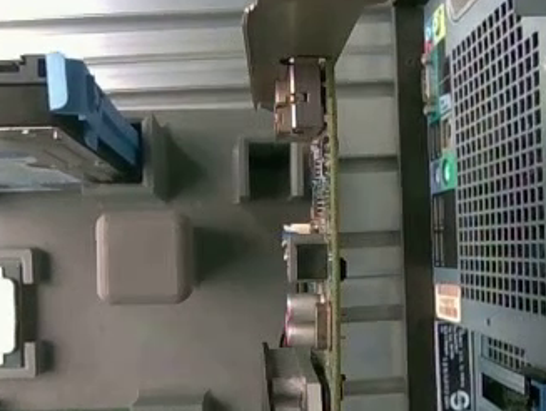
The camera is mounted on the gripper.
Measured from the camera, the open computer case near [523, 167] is 228 mm away.
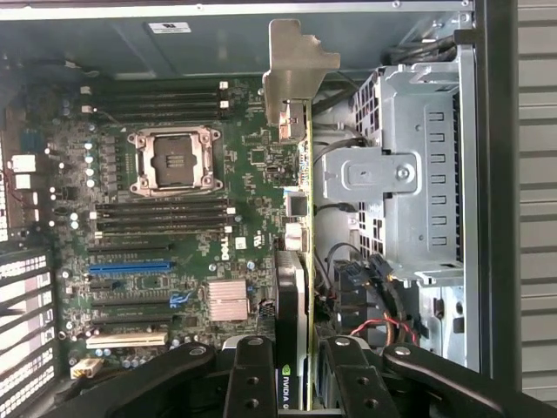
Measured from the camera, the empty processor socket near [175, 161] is 378 mm away.
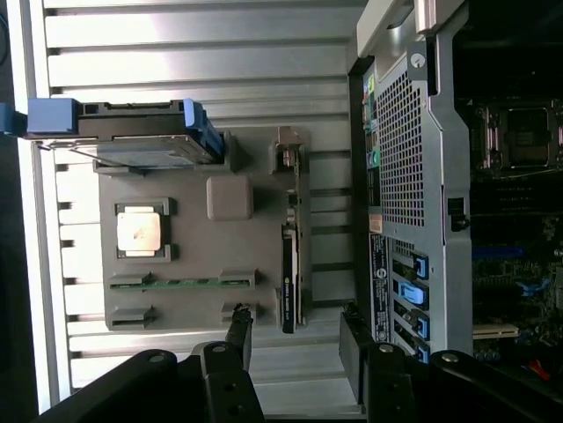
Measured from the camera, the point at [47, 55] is 358 mm away.
